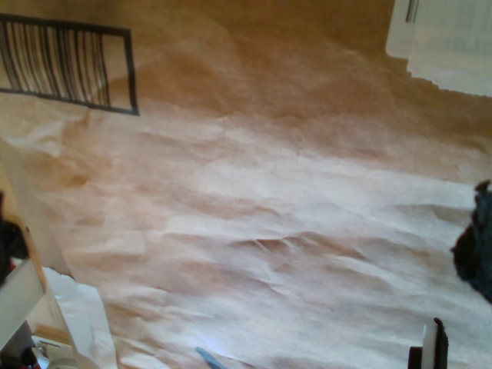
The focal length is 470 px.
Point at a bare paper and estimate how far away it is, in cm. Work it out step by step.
Pixel: (269, 230)
Opposite edges: (27, 184), (474, 184)
Apparent size = 474 - 27 = 447 px
Real size ≈ 24.8 cm
Distance = focal length × real size / apparent size = 470 × 24.8 / 447 = 26.1 cm
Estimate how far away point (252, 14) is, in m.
0.172
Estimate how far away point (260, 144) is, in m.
0.210
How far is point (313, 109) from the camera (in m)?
0.189
